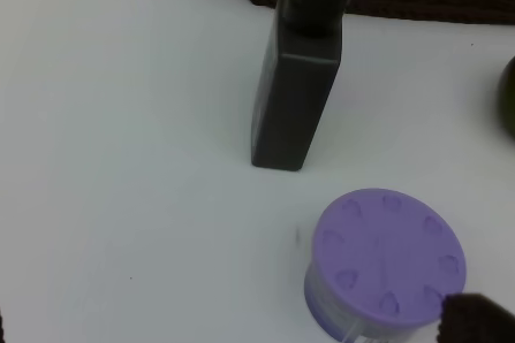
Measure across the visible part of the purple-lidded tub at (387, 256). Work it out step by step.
Real size ≈ 8.4 cm
Edge pixels: (325, 328), (429, 208)
Apparent size = √((429 − 325)² + (328 − 208)²) = 159 px
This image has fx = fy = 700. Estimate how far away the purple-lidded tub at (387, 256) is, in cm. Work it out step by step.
Depth = focal length × real size / apparent size = 700 × 8.4 / 159 = 37.0 cm
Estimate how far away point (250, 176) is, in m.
0.44
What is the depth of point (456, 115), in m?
0.48
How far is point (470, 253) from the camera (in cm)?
41.8
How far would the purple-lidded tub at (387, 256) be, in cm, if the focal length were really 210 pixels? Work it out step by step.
Depth = focal length × real size / apparent size = 210 × 8.4 / 159 = 11.1 cm
